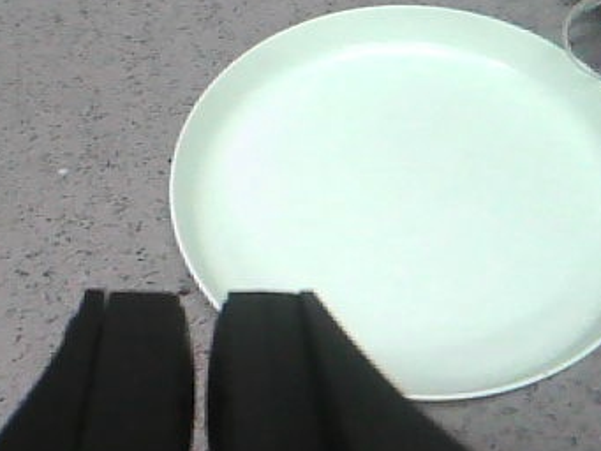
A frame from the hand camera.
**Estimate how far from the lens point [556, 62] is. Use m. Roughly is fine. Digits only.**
0.37

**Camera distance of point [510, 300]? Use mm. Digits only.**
330

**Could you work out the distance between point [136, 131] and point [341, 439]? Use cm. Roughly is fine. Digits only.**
32

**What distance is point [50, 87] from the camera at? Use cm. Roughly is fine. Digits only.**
40

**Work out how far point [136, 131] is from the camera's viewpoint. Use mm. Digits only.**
385

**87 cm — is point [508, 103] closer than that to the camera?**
Yes.

